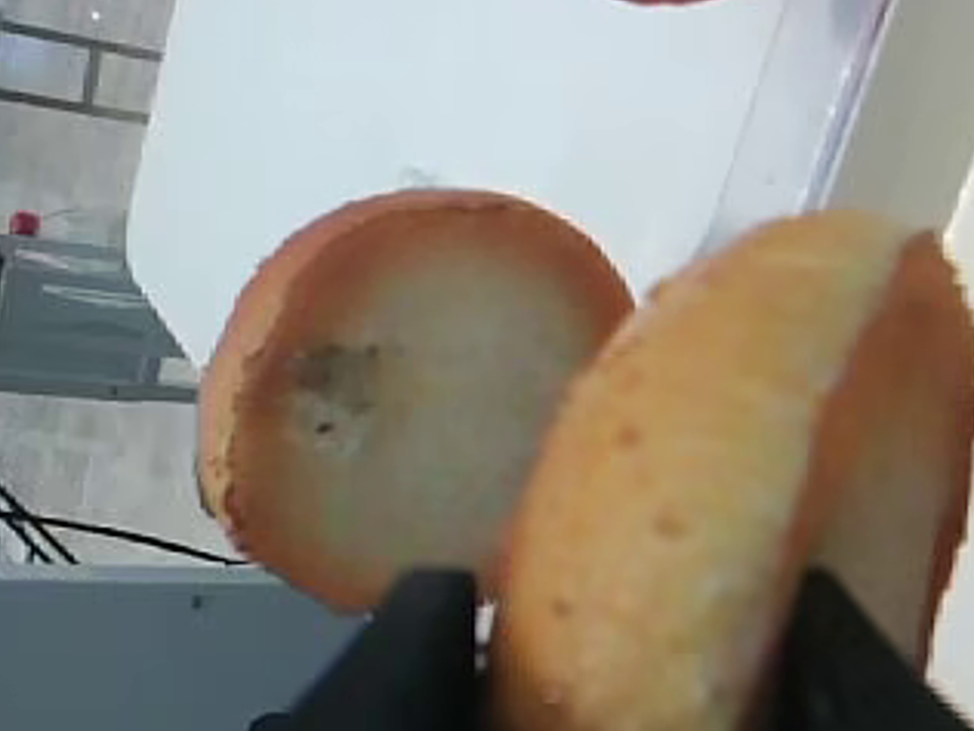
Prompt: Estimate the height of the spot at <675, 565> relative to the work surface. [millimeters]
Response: It's 142 mm up.

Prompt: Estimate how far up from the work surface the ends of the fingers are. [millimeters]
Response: I'd estimate 131 mm.

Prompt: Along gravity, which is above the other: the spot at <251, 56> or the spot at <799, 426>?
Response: The spot at <799, 426> is higher.

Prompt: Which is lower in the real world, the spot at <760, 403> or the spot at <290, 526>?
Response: The spot at <290, 526> is lower.

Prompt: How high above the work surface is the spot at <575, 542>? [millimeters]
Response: Its height is 145 mm.

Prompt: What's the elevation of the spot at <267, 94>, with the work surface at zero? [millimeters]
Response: Its height is 0 mm.

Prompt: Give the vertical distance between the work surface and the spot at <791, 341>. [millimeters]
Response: It's 129 mm up.

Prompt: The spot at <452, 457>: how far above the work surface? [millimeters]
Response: It's 52 mm up.

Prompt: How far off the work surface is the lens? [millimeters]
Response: The camera is at 202 mm.

